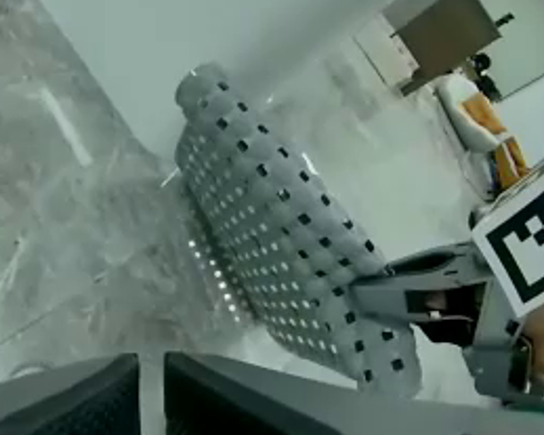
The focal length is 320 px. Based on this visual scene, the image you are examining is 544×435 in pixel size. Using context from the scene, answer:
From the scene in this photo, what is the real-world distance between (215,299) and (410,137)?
73.64 inches

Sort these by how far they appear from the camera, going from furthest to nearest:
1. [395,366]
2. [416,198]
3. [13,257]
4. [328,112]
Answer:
1. [416,198]
2. [328,112]
3. [13,257]
4. [395,366]

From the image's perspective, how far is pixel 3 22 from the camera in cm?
42.8

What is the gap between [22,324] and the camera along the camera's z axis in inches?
14.08

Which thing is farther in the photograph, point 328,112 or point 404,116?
point 404,116

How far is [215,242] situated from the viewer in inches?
26.45

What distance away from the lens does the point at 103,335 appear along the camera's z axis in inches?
17.72

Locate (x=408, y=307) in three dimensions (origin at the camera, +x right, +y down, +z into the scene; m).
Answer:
(0.112, 0.071, 0.264)

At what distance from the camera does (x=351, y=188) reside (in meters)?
1.210

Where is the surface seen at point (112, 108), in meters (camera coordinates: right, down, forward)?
(-0.318, -0.233, 0.576)

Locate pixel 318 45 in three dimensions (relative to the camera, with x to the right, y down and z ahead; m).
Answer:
(0.078, -0.243, 0.444)

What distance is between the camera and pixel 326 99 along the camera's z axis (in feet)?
4.309

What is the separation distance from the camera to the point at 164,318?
0.540m

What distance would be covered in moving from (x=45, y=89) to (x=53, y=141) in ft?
0.401

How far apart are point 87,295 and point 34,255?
110mm

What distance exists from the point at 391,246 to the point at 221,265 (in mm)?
872

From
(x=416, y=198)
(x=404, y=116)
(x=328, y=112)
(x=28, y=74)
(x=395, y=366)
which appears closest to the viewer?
(x=395, y=366)

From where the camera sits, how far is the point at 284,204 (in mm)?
333

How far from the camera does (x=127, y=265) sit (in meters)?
0.513

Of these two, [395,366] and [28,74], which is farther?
[28,74]

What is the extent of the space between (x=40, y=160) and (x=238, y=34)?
0.388 m

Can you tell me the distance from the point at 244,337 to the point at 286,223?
1.356 ft
